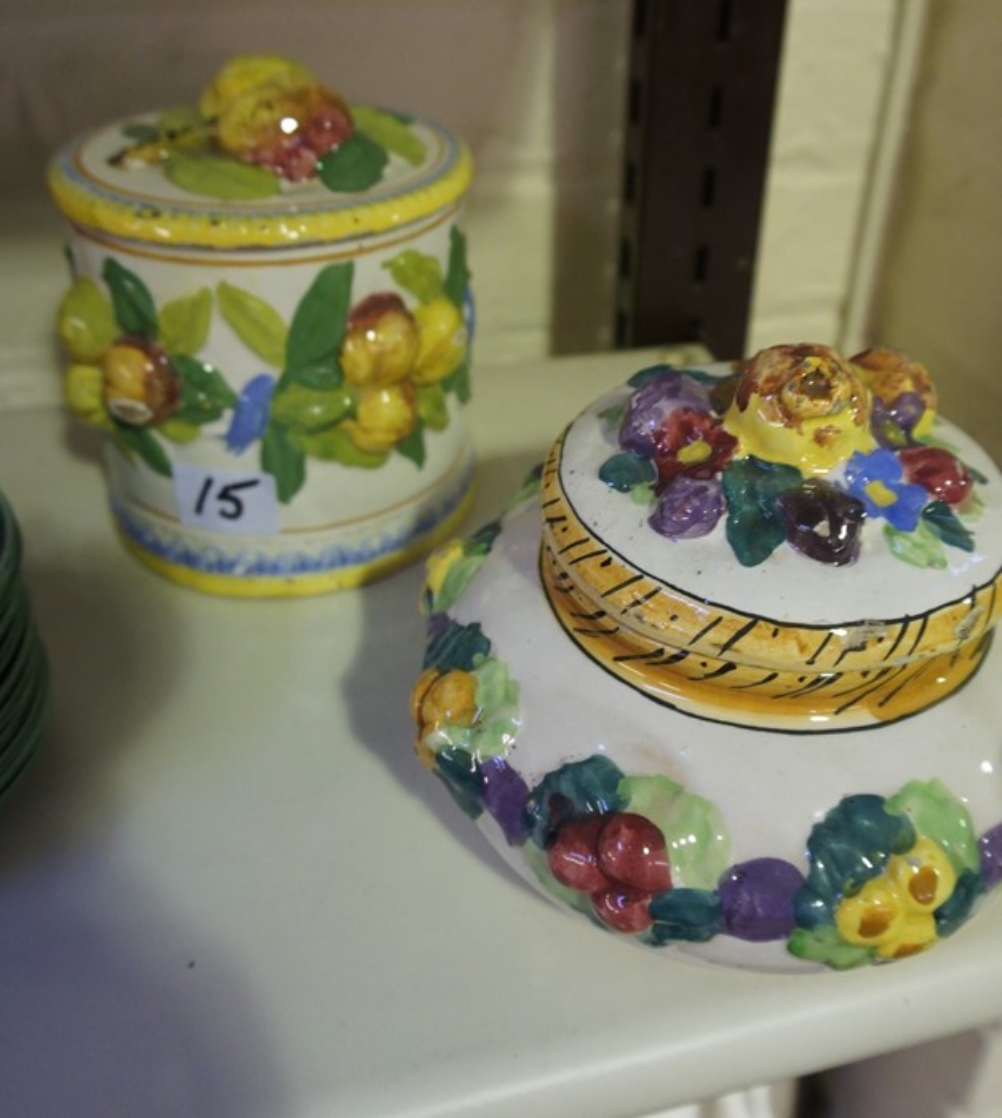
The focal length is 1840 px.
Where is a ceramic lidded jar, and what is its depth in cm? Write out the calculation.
Location: (270, 329)
Edges: (237, 61), (304, 593)
Span in pixels = √((304 - 237)² + (593 - 61)²) = 536 px
Real span ≈ 15.3 cm
Depth = focal length · real span / span in pixels = 1840 · 15.3 / 536 = 52.5 cm
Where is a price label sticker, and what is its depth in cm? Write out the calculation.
Location: (226, 500)
Edges: (174, 487), (277, 513)
Span in pixels = √((277 - 174)² + (513 - 487)²) = 106 px
Real span ≈ 3.1 cm
Depth = focal length · real span / span in pixels = 1840 · 3.1 / 106 = 53.8 cm
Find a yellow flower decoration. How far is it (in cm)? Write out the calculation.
Location: (801, 409)
Edges: (734, 396), (868, 422)
Span in pixels = √((868 - 734)² + (422 - 396)²) = 136 px
Real span ≈ 3.1 cm
Depth = focal length · real span / span in pixels = 1840 · 3.1 / 136 = 41.9 cm
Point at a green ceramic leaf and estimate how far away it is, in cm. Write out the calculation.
Location: (849, 853)
Edges: (798, 922), (886, 807)
Span in pixels = √((886 - 798)² + (922 - 807)²) = 145 px
Real span ≈ 3.2 cm
Depth = focal length · real span / span in pixels = 1840 · 3.2 / 145 = 40.6 cm
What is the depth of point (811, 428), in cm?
41.3
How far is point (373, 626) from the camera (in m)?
0.556
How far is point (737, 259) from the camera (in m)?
0.691
